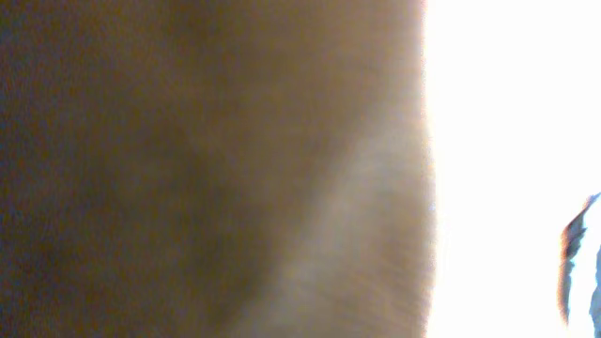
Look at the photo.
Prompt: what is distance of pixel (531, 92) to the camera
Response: 32.9 centimetres

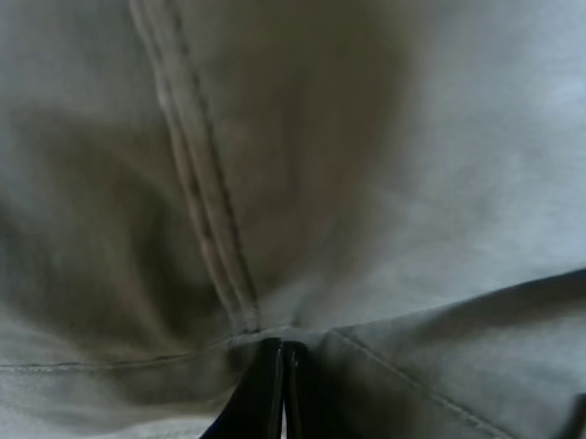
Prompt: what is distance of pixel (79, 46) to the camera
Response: 9.9 centimetres

